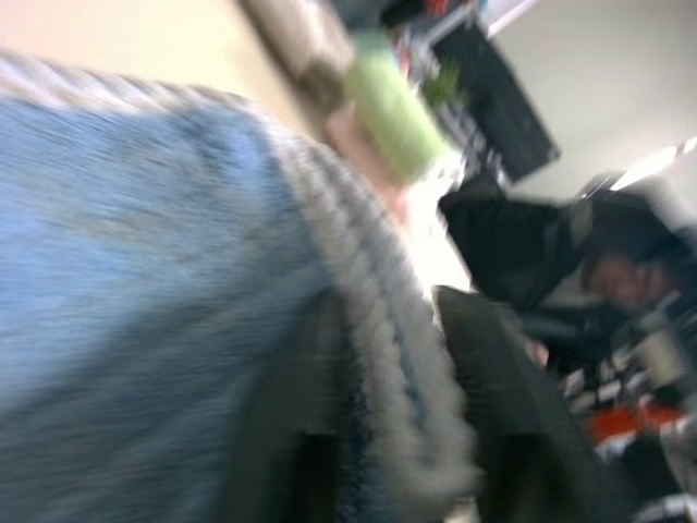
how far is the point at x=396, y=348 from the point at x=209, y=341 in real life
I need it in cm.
around 4 cm
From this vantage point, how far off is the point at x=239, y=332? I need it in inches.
around 4 in
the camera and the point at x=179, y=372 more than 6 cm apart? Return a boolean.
true
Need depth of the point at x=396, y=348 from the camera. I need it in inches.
around 3 in
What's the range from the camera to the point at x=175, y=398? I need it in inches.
around 3 in
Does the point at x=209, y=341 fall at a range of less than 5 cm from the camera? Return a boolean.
false
